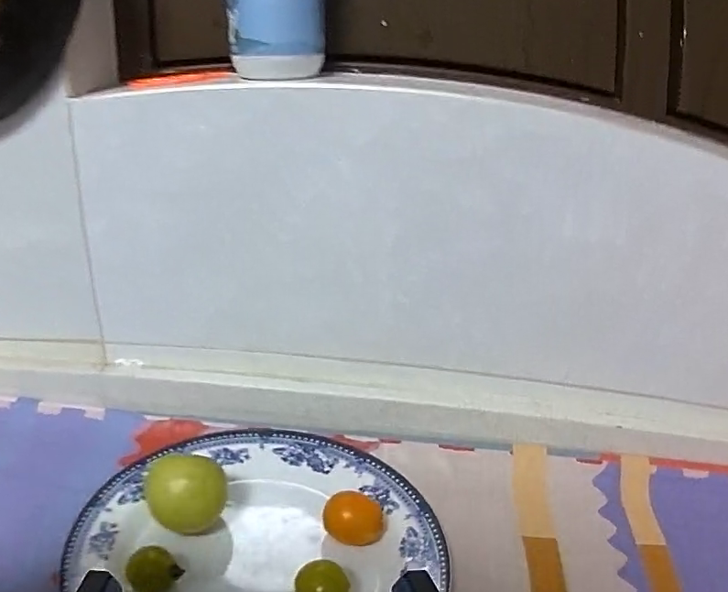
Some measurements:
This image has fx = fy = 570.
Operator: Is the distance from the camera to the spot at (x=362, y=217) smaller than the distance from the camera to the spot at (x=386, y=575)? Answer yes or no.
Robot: No
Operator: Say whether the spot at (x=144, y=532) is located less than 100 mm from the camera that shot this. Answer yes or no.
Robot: No
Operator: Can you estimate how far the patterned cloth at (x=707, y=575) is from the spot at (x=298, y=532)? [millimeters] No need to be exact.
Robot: Approximately 282 mm
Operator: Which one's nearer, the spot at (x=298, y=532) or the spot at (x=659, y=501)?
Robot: The spot at (x=298, y=532)
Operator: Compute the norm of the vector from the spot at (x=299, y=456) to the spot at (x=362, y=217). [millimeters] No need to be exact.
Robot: Approximately 163 mm
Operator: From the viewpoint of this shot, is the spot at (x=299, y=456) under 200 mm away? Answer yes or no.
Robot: No
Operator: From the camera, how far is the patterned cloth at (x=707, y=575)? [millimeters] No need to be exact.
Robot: Approximately 297 mm
